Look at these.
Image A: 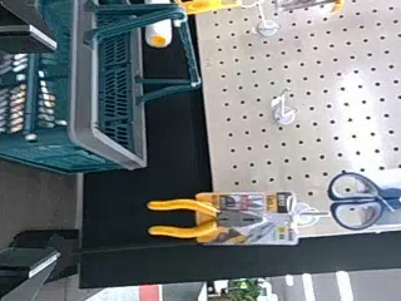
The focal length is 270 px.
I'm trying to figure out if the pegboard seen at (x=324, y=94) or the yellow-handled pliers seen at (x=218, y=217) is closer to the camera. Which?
yellow-handled pliers
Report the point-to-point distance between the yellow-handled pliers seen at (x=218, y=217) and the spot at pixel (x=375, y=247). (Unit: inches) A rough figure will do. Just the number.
11
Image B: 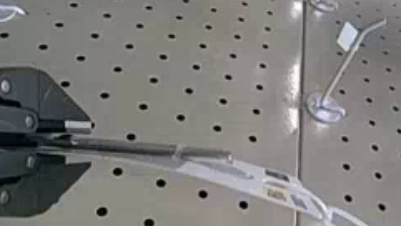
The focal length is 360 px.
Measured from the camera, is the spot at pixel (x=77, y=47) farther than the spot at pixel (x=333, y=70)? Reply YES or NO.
NO
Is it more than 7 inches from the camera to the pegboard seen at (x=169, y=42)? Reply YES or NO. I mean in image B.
YES
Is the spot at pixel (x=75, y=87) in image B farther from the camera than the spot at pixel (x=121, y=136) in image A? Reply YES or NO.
NO
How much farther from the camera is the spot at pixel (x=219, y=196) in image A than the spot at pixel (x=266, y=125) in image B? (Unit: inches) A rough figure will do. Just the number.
4
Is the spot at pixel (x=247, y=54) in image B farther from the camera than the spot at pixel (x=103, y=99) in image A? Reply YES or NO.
NO
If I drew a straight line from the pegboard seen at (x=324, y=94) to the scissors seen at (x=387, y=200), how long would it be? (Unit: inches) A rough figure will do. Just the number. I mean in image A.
8
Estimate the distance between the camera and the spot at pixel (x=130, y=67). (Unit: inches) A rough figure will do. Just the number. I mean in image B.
12
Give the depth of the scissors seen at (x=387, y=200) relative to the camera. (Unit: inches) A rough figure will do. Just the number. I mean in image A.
14
